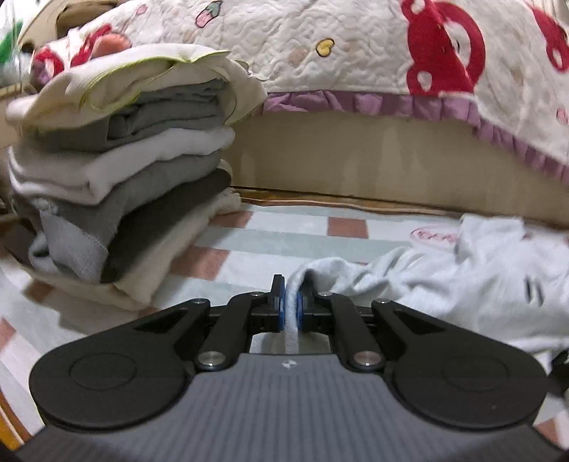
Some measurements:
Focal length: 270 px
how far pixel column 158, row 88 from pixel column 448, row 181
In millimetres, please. 540
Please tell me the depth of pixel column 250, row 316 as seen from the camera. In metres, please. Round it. 0.09
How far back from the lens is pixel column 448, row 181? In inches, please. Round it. 19
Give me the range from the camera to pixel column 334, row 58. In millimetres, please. 420
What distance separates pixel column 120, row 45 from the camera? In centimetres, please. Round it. 41
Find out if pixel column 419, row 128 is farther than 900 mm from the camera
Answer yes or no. No.
